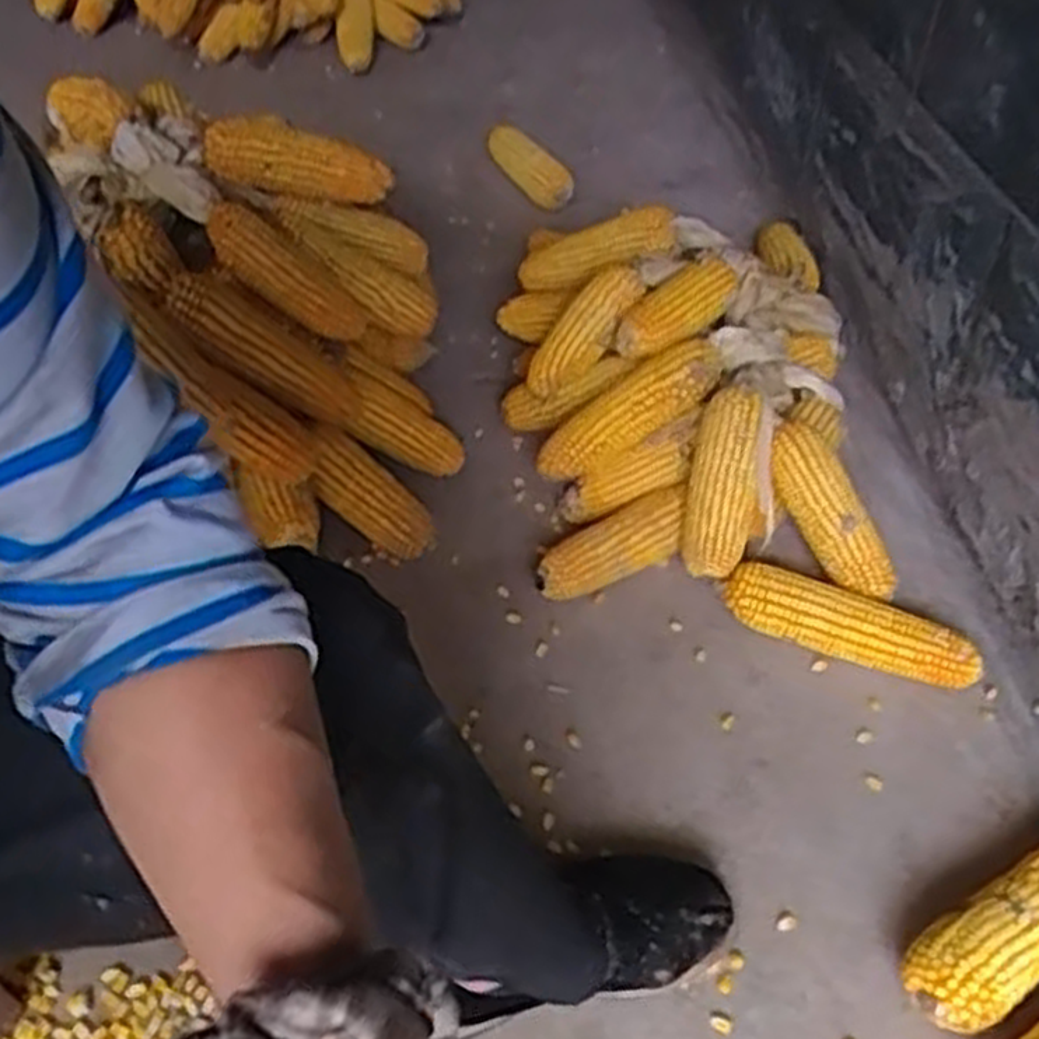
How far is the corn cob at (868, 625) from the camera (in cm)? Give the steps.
Opposite edges: (723, 583), (983, 672)
True size ≈ 22.9 cm
Size in pixels = sqrt((983 - 723)^2 + (672 - 583)^2) = 275 px
Focal length ≈ 1090 px
Depth = focal length * true size / size in pixels = 1090 * 22.9 / 275 = 90.8 cm
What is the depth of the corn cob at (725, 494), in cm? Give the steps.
Opposite edges: (738, 385), (709, 579)
True size ≈ 17.0 cm
Size in pixels = sqrt((738 - 709)^2 + (579 - 385)^2) = 196 px
Depth = focal length * true size / size in pixels = 1090 * 17.0 / 196 = 94.5 cm
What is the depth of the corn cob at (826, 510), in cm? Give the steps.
Opposite edges: (783, 420), (878, 598)
True size ≈ 17.6 cm
Size in pixels = sqrt((878 - 783)^2 + (598 - 420)^2) = 202 px
Depth = focal length * true size / size in pixels = 1090 * 17.6 / 202 = 95.0 cm
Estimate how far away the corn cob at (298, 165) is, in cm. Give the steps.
Opposite edges: (202, 136), (393, 184)
True size ≈ 17.1 cm
Size in pixels = sqrt((393 - 202)^2 + (184 - 136)^2) = 197 px
Depth = focal length * true size / size in pixels = 1090 * 17.1 / 197 = 94.6 cm
